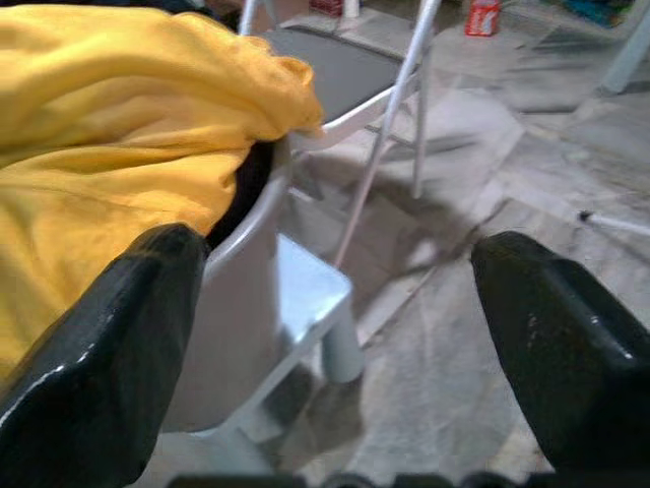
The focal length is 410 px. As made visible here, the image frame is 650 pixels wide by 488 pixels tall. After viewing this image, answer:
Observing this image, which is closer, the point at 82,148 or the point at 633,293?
the point at 82,148

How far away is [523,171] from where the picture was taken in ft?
4.024

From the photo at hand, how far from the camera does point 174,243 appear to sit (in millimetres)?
84

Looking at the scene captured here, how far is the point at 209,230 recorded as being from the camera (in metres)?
0.265

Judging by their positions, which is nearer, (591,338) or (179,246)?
(591,338)

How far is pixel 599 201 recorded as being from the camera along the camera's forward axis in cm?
114.0

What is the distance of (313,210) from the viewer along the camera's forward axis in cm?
110.5

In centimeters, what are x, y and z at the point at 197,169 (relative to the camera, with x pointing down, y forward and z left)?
(-4.4, 25.5, 7.9)

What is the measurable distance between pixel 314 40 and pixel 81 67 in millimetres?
762

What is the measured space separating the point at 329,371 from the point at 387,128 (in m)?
0.465

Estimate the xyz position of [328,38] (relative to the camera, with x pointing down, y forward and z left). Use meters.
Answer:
(-0.452, 0.919, -0.007)

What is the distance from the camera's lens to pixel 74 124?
0.770 feet

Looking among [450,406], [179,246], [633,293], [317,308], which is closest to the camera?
[179,246]

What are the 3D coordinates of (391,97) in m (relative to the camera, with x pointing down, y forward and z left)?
(-0.259, 0.745, -0.120)

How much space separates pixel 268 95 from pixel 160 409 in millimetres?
260

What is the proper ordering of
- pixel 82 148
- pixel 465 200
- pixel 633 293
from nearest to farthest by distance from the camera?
pixel 82 148
pixel 633 293
pixel 465 200

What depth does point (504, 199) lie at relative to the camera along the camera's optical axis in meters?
1.146

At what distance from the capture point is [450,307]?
2.995ft

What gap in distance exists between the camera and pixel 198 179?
0.253 metres

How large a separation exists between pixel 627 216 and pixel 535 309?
1289 millimetres

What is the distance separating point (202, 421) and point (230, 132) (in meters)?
0.328

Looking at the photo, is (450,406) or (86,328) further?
(450,406)

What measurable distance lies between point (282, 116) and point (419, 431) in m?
0.640
